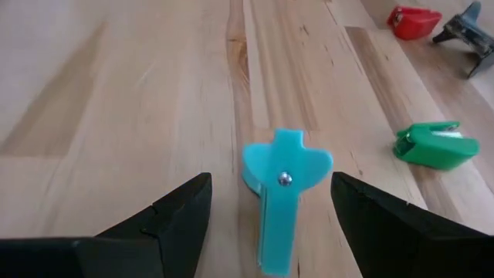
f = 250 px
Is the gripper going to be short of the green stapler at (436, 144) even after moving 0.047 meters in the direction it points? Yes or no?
No
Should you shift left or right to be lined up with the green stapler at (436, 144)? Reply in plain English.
To reach the green stapler at (436, 144), the hand has to go right.
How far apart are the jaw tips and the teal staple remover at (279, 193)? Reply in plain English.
The straight-line distance between the gripper tips and the teal staple remover at (279, 193) is 1.8 centimeters.
